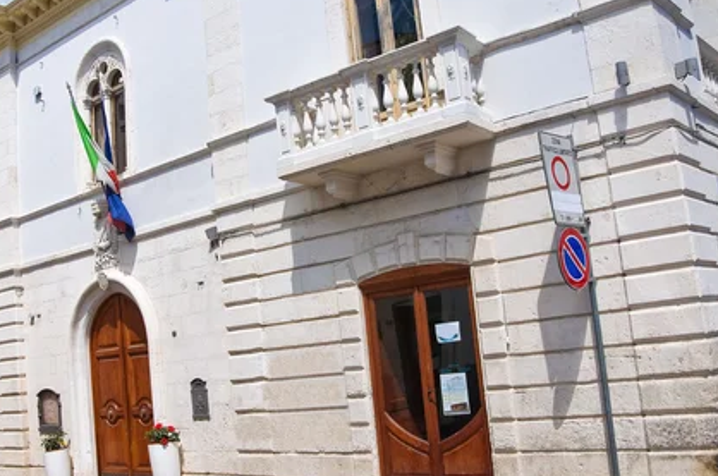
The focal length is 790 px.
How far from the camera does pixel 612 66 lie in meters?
8.05

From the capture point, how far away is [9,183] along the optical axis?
15045mm

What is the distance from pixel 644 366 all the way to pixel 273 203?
5.17 metres

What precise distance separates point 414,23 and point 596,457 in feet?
17.6

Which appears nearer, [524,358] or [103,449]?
[524,358]

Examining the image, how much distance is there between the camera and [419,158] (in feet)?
29.8

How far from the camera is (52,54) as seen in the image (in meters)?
14.7

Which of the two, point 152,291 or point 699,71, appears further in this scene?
point 152,291

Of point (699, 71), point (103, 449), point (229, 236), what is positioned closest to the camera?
point (699, 71)

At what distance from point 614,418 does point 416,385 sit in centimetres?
233

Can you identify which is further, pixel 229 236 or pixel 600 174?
pixel 229 236

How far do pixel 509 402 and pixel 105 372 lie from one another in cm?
765

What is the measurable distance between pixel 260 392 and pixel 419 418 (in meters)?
2.42

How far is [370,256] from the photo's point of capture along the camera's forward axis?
9.50 metres

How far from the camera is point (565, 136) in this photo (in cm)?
798

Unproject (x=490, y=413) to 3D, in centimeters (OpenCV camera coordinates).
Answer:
(141, 188, 848)

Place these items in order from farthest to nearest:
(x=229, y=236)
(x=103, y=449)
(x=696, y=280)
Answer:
(x=103, y=449) → (x=229, y=236) → (x=696, y=280)

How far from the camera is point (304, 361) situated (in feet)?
32.9

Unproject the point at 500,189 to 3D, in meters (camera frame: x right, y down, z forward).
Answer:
(1.54, -0.52, 8.62)

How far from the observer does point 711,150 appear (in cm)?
858

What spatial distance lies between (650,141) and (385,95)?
9.51 ft

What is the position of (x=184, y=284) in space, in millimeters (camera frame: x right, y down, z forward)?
(-2632, 701, 11818)

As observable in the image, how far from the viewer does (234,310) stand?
10.9 meters
